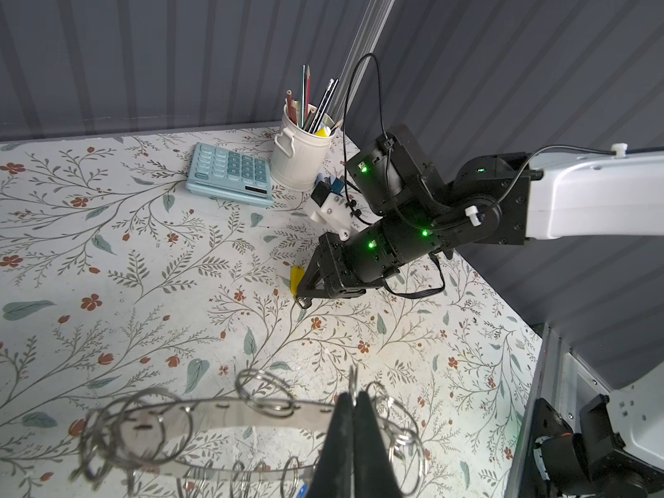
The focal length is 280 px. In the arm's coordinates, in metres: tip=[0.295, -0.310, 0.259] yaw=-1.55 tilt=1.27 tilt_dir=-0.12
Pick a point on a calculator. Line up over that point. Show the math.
Calculator: at (231, 172)
Where the gripper would land: (238, 494)
Gap right in the picture ≈ -0.112 m
Gap up in the picture ≈ 0.369 m
Picture right, in the arm's axes = (cos(yaw), sin(yaw)) = (cos(-1.55), sin(-1.55)) = (0.021, -1.000)
Picture up, in the arm's axes = (-sin(yaw), cos(yaw)) = (1.000, 0.021)
Move = gap right × picture right + gap up × picture up = -0.112 × (0.021, -1.000) + 0.369 × (1.000, 0.021) = (0.367, 0.120) m
Target = tip + move = (0.295, -0.310) + (0.367, 0.120) = (0.662, -0.190) m
Distance to move = √(0.367² + 0.120²) = 0.386 m
Lined up already (within 0.02 m)? 0.386 ≥ 0.02, so no
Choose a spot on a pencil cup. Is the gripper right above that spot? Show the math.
Pencil cup: at (298, 159)
Where the gripper would land: (238, 494)
Gap right in the picture ≈ -0.020 m (measured parallel to the ground, though from here the point appears right of the landing spot)
Gap up in the picture ≈ 0.407 m
Picture right, in the arm's axes = (cos(yaw), sin(yaw)) = (cos(-1.55), sin(-1.55)) = (0.021, -1.000)
Picture up, in the arm's axes = (-sin(yaw), cos(yaw)) = (1.000, 0.021)
Move = gap right × picture right + gap up × picture up = -0.020 × (0.021, -1.000) + 0.407 × (1.000, 0.021) = (0.407, 0.029) m
Target = tip + move = (0.295, -0.310) + (0.407, 0.029) = (0.702, -0.281) m
Distance to move = √(0.407² + 0.029²) = 0.408 m
Lined up (within 0.02 m)? 0.408 ≥ 0.02, so no
